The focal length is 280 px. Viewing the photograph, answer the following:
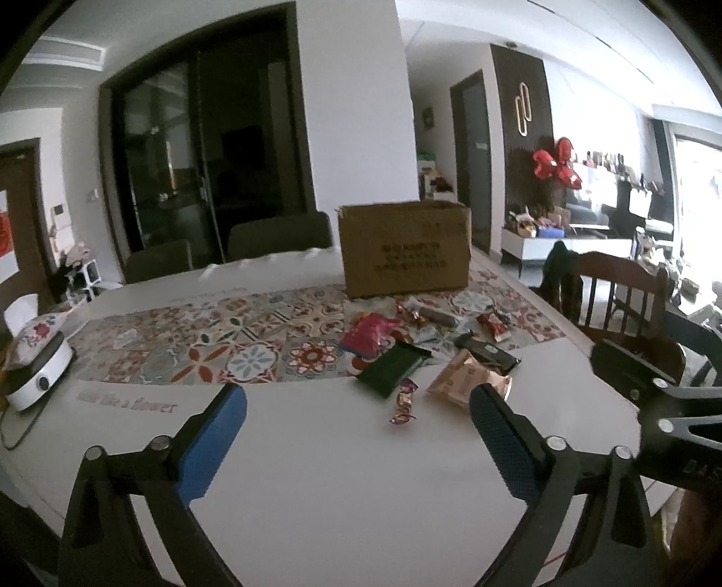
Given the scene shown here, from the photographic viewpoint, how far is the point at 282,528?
16.6 centimetres

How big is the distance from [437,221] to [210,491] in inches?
19.21

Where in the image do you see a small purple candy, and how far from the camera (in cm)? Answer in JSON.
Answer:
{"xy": [404, 402], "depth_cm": 26.3}

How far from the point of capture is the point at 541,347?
1.073ft

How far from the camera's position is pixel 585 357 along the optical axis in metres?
0.289

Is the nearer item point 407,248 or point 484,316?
point 484,316

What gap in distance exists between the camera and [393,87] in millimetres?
1201

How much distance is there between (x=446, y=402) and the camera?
27.6 cm

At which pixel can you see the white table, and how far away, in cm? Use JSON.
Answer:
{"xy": [339, 474], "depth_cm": 21.4}

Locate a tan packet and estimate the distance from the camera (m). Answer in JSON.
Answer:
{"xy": [465, 377], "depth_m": 0.259}

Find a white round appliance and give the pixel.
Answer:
(39, 375)

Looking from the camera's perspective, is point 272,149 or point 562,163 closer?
point 272,149

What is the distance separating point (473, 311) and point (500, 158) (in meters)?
2.519

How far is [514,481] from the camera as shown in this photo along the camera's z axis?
0.063 meters

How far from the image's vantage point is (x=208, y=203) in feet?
4.992

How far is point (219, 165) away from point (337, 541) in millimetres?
1910

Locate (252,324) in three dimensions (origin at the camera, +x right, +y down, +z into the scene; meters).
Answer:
(-0.186, 0.032, 0.467)

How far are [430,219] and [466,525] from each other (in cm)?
42.8

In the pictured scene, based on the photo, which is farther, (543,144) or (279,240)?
(543,144)

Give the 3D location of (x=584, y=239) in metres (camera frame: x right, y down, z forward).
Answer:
(2.280, -0.679, 2.043)

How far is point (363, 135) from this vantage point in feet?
4.372

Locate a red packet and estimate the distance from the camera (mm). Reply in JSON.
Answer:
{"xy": [494, 325], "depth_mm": 362}

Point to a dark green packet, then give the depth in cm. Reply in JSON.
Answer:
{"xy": [393, 365], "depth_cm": 32.4}
